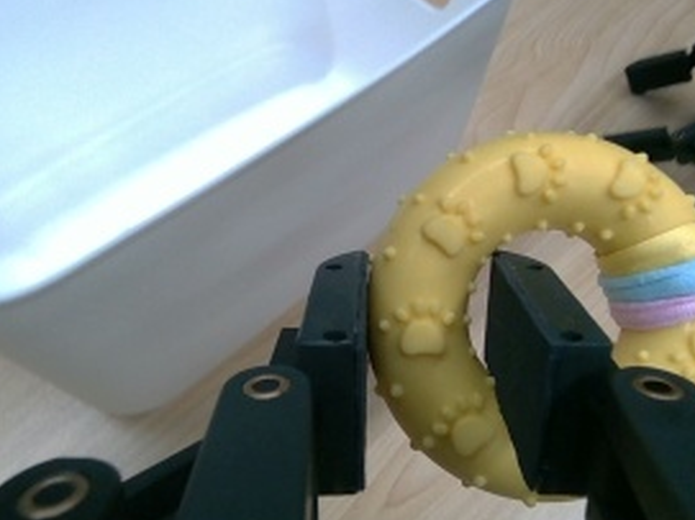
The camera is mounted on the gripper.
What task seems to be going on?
The gripper seems to be picking up a yellow toy, perhaps to put it in the white bin.
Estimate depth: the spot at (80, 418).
approx. 26.9 cm
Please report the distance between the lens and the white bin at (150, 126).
approx. 34.5 cm
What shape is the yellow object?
A ring
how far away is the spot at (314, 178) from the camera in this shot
approx. 20.4 cm
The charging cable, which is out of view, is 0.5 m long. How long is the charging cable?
The charging cable is 0.5 m long.
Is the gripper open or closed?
Partly open, around an object
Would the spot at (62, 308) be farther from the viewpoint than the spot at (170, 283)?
no
